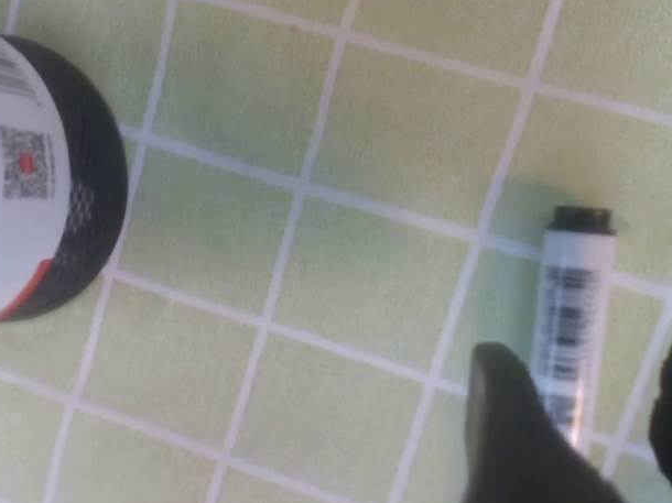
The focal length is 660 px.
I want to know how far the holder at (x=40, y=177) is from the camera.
Approximately 14.8 cm.
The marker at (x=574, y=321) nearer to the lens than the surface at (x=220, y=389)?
yes
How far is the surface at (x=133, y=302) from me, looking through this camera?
Depth: 19.8 cm.
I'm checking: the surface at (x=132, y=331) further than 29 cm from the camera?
no
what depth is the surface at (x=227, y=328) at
The depth is 19.3 cm.
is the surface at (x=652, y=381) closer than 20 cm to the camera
yes
